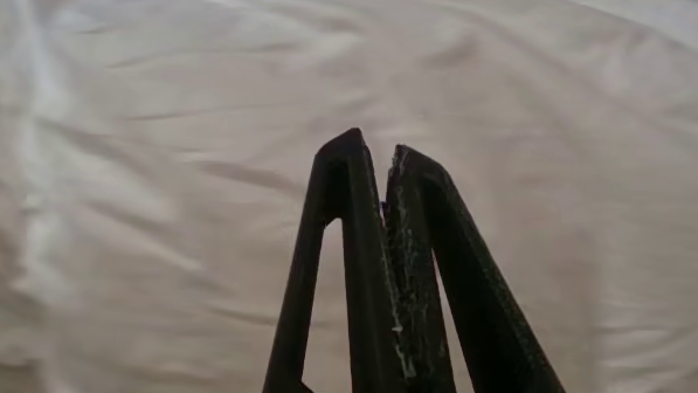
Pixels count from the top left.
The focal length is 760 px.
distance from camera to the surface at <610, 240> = 38 centimeters
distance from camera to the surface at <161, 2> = 44 centimeters
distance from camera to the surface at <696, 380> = 37 centimeters
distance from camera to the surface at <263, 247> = 37 centimeters
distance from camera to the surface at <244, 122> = 39 centimeters
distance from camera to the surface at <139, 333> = 37 centimeters
